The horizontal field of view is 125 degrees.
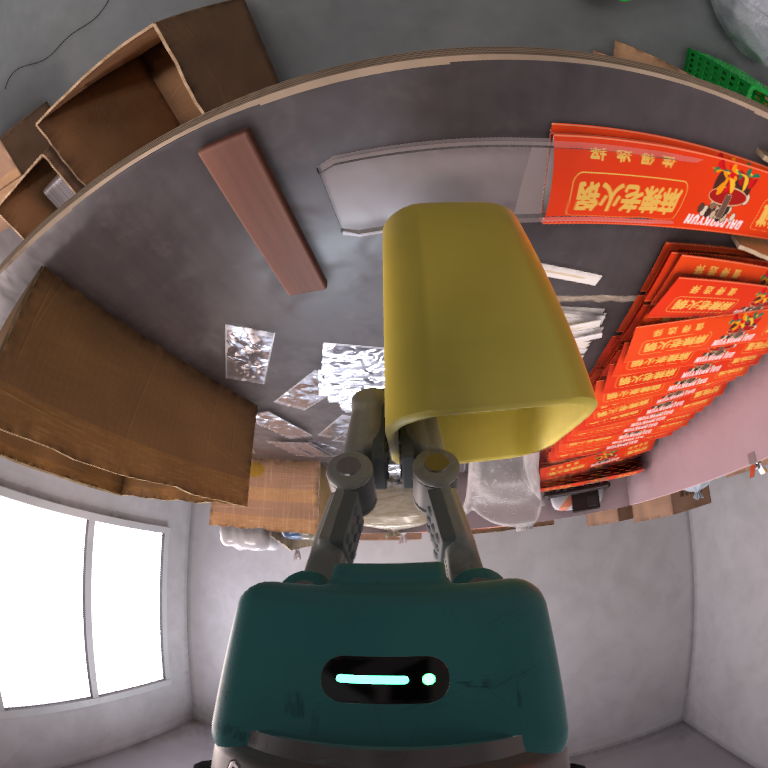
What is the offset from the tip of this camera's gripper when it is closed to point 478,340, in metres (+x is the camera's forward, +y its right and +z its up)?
(-0.030, 0.021, 0.025)

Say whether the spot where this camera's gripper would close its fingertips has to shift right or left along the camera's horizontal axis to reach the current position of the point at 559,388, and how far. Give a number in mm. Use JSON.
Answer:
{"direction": "right", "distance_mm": 41}

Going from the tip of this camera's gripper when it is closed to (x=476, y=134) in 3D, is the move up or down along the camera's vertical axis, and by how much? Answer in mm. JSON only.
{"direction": "up", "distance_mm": 135}

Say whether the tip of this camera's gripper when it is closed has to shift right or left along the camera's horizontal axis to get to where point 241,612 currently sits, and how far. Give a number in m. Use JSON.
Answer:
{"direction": "left", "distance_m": 0.028}

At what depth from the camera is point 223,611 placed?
2077 mm

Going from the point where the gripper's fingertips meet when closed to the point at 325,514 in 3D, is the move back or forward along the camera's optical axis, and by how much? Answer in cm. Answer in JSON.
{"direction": "back", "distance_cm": 3.5}

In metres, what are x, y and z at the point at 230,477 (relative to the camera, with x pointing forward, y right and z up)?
(0.375, -0.179, -0.109)

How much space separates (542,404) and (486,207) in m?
0.079

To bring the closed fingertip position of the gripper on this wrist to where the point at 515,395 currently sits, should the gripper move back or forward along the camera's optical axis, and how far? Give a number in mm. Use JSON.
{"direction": "back", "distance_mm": 37}

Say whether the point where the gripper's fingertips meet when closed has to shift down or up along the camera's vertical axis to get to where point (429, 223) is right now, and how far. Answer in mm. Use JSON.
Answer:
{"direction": "up", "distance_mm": 69}

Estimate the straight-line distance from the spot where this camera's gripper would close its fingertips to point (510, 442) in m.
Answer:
0.052

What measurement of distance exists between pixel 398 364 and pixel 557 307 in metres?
0.052

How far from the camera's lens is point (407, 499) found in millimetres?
812

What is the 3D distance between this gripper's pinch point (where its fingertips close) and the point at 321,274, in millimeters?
144

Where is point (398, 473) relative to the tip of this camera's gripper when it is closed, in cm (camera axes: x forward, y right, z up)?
(60.0, 2.7, -17.3)

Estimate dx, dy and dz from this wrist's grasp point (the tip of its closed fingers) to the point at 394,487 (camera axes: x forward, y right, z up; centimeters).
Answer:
(70.8, 2.2, -23.6)

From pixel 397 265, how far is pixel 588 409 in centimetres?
7.3

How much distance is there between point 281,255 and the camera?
20.4cm

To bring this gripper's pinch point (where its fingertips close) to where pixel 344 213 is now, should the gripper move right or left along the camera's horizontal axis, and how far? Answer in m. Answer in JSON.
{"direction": "left", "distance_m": 0.026}

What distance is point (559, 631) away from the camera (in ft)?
5.365
